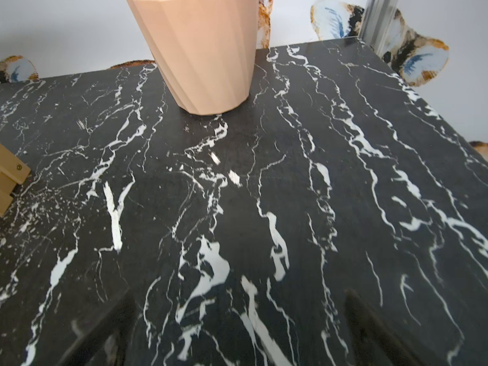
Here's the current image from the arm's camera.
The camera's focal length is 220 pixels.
Check whether the beige pot located at (200, 29) sits less than 31 centimeters away from the jaw tips.
A. No B. Yes
Answer: B.
